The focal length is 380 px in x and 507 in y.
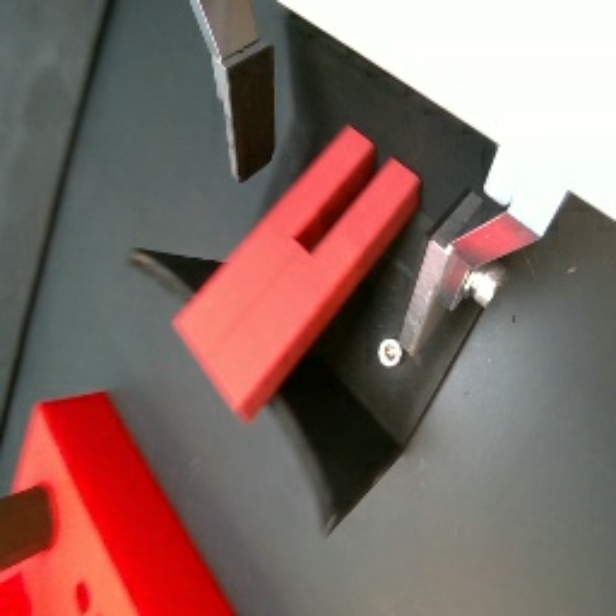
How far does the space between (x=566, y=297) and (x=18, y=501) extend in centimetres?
31.7

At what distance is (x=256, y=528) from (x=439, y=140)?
185 mm

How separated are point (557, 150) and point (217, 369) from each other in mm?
110

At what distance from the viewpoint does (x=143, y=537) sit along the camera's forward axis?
23.6 centimetres

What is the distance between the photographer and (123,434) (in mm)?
285

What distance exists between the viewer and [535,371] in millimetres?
150

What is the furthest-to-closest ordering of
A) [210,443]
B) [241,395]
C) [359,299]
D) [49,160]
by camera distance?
[49,160]
[210,443]
[359,299]
[241,395]

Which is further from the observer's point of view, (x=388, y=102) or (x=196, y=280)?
(x=196, y=280)

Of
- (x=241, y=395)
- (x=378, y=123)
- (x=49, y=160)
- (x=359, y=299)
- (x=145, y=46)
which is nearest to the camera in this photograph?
(x=241, y=395)

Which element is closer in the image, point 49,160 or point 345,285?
point 345,285

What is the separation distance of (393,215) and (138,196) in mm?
211

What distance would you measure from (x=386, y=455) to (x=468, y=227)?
0.085 metres

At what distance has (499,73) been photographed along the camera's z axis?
0.218ft

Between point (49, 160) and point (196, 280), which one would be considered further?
point (49, 160)

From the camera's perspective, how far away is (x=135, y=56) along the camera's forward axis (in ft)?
0.940

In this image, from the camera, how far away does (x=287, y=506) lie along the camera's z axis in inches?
8.36

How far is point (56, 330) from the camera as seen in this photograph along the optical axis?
34.7 centimetres

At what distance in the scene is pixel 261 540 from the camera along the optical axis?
22.2 cm

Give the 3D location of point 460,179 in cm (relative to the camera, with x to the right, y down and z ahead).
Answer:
(6.0, -3.7, 14.2)

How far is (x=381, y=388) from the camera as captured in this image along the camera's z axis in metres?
0.176

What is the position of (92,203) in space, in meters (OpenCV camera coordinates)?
(-0.176, -0.068, 0.317)

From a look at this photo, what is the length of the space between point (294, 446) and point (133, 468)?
0.182 meters

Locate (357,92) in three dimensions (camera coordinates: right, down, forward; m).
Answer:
(0.024, -0.070, 0.160)
